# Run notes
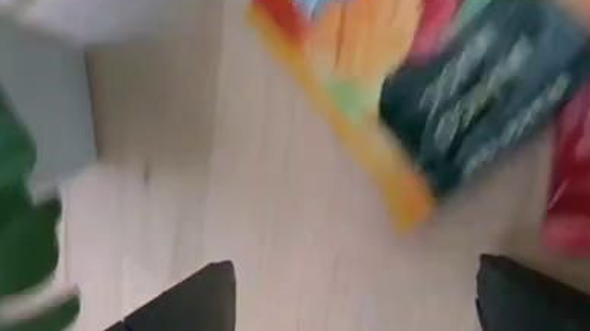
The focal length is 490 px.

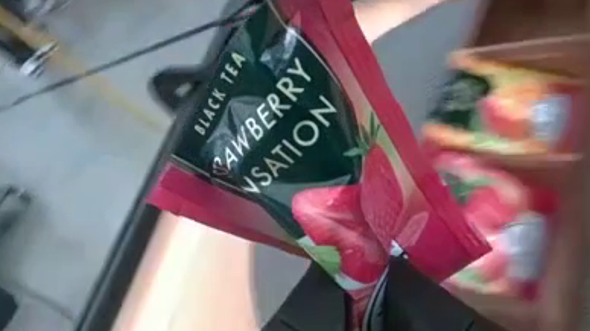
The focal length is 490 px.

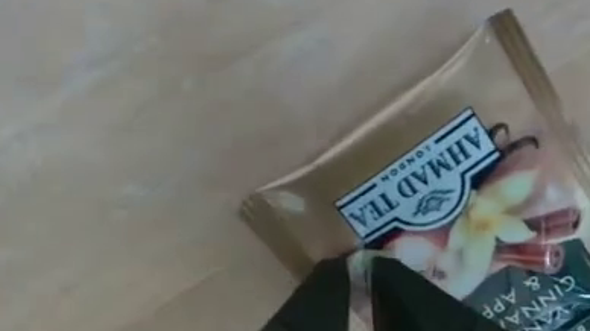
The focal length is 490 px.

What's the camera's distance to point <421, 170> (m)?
It's 0.113 metres away.
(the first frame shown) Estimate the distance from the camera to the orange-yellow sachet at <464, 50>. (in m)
Looks like 0.100 metres.
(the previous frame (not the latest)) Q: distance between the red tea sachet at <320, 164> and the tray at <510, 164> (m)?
They're about 0.166 metres apart.
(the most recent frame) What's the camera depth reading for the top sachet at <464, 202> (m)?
About 0.116 metres.
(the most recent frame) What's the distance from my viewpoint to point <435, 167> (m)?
Depth: 0.113 metres.
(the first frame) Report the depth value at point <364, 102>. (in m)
Point <364, 102> sits about 0.115 metres away.
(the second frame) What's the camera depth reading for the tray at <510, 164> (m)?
0.224 metres from the camera.
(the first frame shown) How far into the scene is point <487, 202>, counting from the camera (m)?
I'd estimate 0.101 metres.
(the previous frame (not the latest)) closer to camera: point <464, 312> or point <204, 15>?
Point <464, 312>, it seems.
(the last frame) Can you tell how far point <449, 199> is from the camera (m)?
Approximately 0.115 metres.
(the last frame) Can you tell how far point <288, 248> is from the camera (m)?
Maybe 0.113 metres.
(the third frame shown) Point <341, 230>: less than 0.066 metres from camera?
no
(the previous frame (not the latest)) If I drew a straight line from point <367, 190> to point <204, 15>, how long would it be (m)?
Close to 3.230 metres.
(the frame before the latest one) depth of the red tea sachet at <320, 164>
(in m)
0.087 metres.
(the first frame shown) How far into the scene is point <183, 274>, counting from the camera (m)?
0.163 metres or so.
